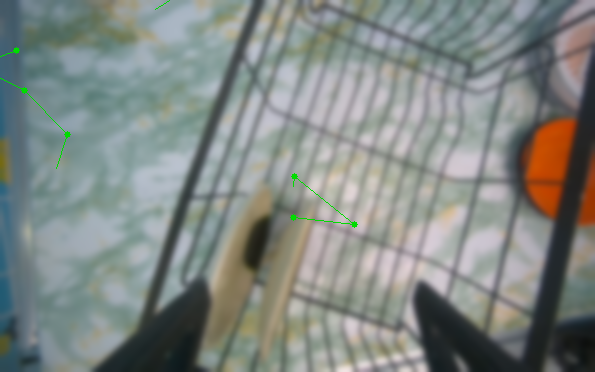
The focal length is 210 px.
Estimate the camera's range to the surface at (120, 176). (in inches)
11.8
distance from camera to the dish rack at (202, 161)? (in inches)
6.6
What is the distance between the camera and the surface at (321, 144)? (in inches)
12.6
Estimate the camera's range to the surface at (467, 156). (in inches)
13.2
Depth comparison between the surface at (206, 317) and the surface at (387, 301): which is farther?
surface at (387, 301)
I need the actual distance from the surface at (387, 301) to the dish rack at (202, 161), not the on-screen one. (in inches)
12.0
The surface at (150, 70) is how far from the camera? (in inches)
12.2
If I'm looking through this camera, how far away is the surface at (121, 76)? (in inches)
12.1
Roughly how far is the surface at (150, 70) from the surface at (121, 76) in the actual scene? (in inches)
1.6
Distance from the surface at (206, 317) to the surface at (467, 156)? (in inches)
15.5
